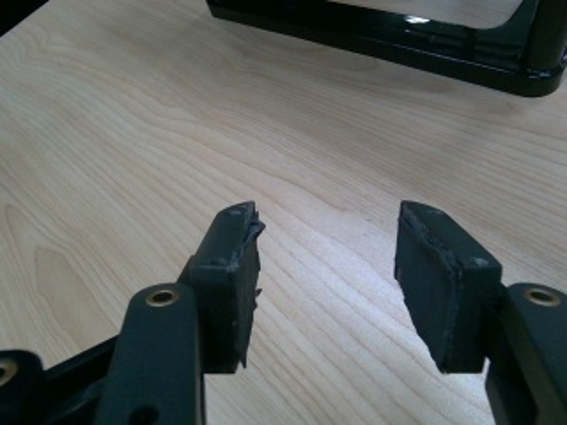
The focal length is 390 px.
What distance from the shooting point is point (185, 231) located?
0.715ft

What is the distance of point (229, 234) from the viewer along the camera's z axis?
0.280 ft

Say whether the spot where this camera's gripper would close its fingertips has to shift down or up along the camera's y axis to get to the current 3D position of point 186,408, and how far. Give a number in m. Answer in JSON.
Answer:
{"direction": "down", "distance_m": 0.018}

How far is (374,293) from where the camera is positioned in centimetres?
16.7

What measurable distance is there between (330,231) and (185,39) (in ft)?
0.75

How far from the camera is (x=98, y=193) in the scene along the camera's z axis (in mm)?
257

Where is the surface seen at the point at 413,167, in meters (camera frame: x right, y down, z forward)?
(0.066, -0.023, 0.194)

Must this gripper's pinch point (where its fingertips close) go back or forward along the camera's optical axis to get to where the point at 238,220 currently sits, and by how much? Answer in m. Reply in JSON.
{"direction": "back", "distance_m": 0.020}

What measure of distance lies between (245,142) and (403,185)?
0.10 metres

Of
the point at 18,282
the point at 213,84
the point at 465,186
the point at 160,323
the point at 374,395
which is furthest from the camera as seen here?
the point at 213,84

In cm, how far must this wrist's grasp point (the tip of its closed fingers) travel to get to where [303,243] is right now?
7.9

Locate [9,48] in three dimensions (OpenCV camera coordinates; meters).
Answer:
(-0.292, -0.175, 0.419)

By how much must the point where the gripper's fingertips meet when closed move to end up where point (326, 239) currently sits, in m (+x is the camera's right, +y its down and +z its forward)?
(0.009, 0.007, 0.076)

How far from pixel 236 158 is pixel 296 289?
0.09 m

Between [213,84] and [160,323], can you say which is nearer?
[160,323]

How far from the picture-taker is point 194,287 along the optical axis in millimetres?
73

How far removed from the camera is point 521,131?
0.606 ft

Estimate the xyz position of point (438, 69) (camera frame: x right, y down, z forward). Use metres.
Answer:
(0.089, -0.082, 0.217)

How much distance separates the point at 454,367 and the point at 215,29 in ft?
1.03

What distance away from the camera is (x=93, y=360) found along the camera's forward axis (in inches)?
2.55

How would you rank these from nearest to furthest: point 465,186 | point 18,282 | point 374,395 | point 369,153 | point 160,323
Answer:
1. point 160,323
2. point 374,395
3. point 465,186
4. point 369,153
5. point 18,282

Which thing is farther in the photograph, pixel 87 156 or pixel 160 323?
pixel 87 156

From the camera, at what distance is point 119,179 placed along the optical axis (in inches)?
10.14

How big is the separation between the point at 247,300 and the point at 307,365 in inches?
3.62

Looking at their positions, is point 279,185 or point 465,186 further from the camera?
point 279,185

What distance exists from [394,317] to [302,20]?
0.21 metres

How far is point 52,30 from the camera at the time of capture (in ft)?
1.34
